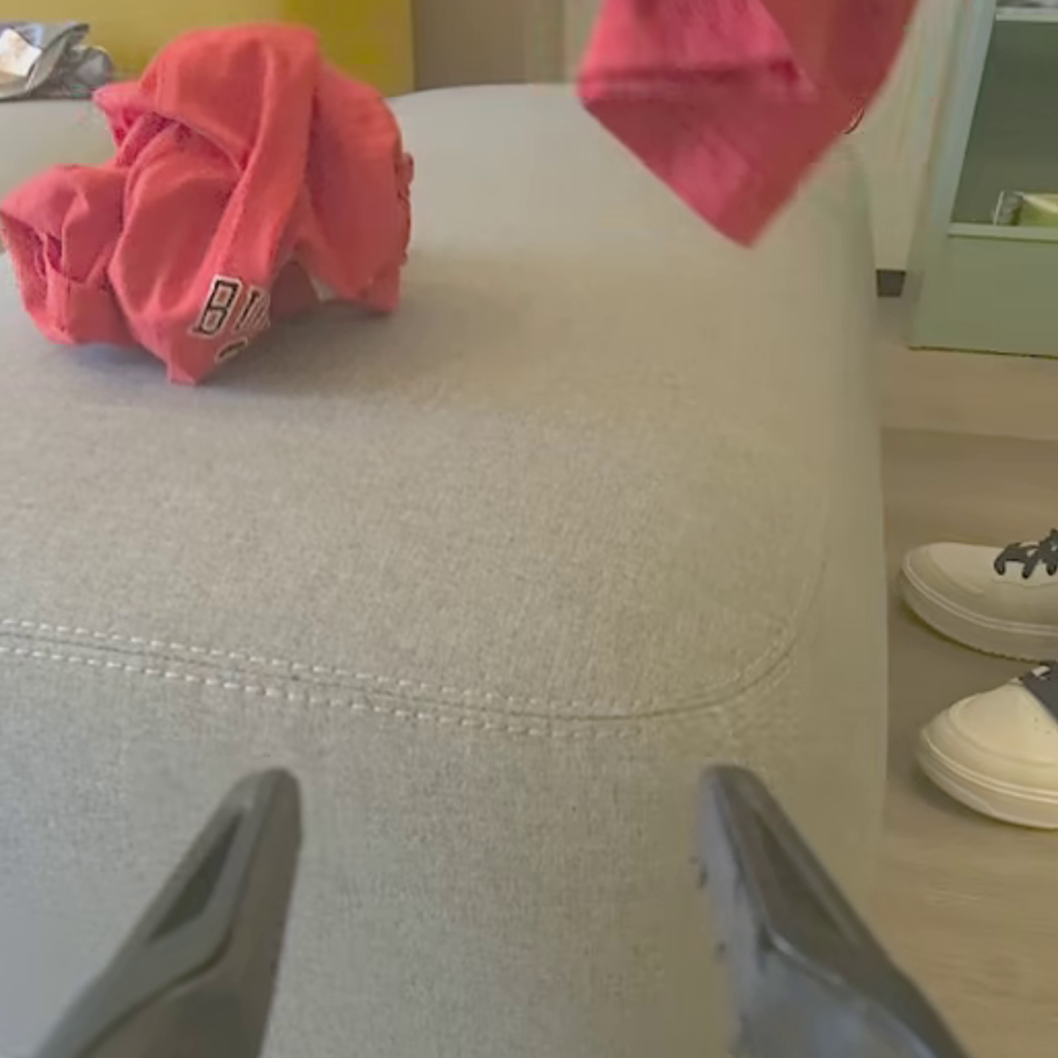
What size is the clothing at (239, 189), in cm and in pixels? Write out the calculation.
Physical size ≈ 15.7 cm
Endpoints: (16, 272), (397, 132)
Size in the image = √((397 − 16)² + (272 − 132)²) = 406 px
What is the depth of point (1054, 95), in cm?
135.5
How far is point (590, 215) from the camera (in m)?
0.566
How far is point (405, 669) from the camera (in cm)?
29.7
